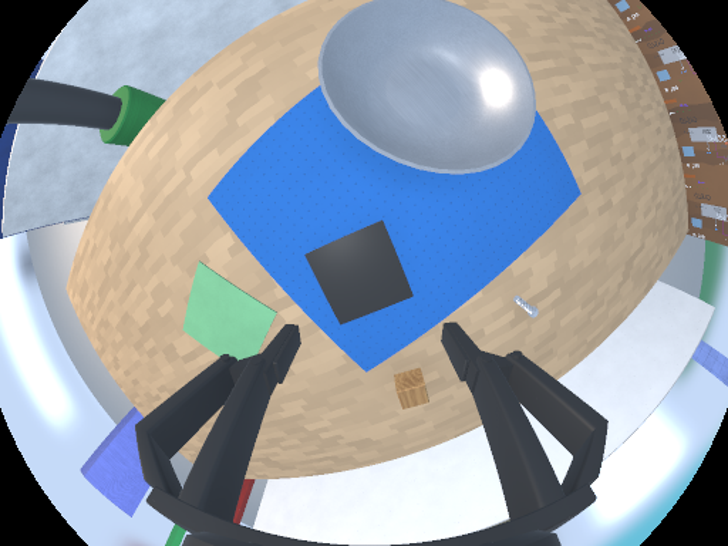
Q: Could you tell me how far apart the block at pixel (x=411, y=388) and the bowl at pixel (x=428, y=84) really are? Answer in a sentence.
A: Measured in 3D, the distance from the block at pixel (x=411, y=388) to the bowl at pixel (x=428, y=84) is 11.8 inches.
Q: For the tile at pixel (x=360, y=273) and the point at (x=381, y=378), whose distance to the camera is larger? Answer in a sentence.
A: Of the pair the tile at pixel (x=360, y=273) and the point at (x=381, y=378), the one farther out is the point at (x=381, y=378).
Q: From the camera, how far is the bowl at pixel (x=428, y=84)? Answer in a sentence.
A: From the lens, the bowl at pixel (x=428, y=84) is about 6.7 inches away.
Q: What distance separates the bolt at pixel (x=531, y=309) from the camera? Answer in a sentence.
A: Relative to the camera, the bolt at pixel (x=531, y=309) sits at a depth of 8.8 inches.
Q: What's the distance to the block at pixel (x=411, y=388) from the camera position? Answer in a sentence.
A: In camera coordinates, the block at pixel (x=411, y=388) has a depth of 8.9 inches.
